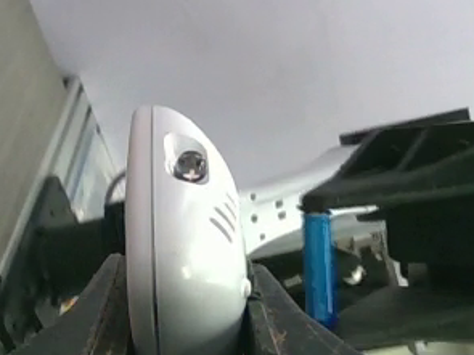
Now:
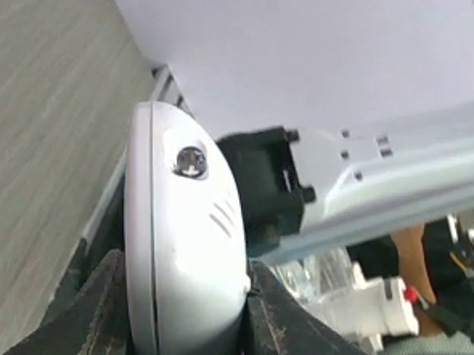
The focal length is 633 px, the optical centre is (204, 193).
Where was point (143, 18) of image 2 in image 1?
[60, 29]
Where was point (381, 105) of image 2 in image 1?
[281, 136]
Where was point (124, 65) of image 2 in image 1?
[40, 81]
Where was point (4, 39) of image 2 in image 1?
out of view
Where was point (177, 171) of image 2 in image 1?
moved
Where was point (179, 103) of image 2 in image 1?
[87, 116]
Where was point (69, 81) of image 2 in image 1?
out of view
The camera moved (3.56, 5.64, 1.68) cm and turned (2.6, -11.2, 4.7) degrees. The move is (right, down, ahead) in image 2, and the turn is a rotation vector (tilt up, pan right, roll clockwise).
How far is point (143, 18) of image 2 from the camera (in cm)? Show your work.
Same point in image 1: (60, 29)
Lens distortion: small
With the camera's turn undone = (60, 29) rotated by (-2.6, 11.2, -4.7) degrees = (176, 70)
Disparity in y = 70 - 18 = 52 px
Pixels from centre = 70 - 193 = -123 px
Depth = (focal length · move down - pixels from centre · move ahead) / disparity = (633 · 5.64 - (-123) · 1.68) / 52 = (3570.12 - (-206.64)) / 52 = 3776.76 / 52 = 72.6 cm
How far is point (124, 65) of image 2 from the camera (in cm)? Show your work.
Same point in image 1: (40, 81)
Lens distortion: small
With the camera's turn undone = (40, 81) rotated by (-2.6, 11.2, -4.7) degrees = (161, 122)
Disparity in y = 122 - 65 = 57 px
Pixels from centre = 122 - 193 = -71 px
Depth = (focal length · move down - pixels from centre · move ahead) / disparity = (633 · 5.64 - (-71) · 1.68) / 57 = (3570.12 - (-119.28)) / 57 = 3689.4 / 57 = 64.7 cm
